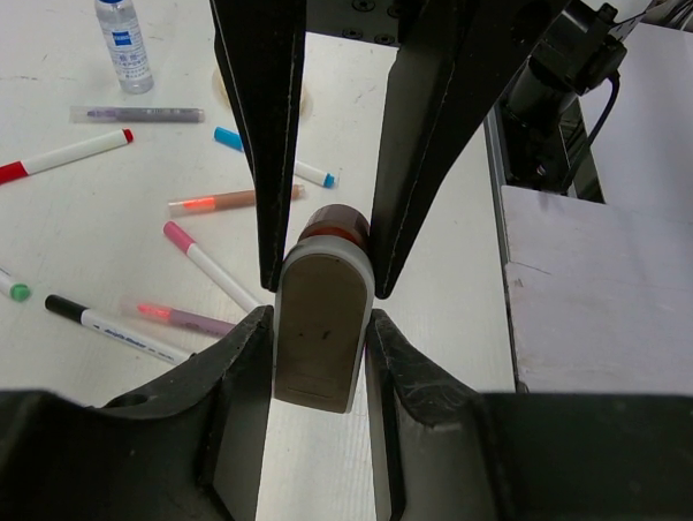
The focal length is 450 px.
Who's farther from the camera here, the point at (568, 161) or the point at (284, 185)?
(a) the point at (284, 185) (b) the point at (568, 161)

(b)

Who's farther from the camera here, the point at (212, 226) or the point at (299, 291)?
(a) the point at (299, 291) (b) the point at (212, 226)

(b)

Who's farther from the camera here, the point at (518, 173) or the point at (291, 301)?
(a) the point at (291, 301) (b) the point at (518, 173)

(b)

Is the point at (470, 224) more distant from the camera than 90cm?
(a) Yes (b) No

(b)

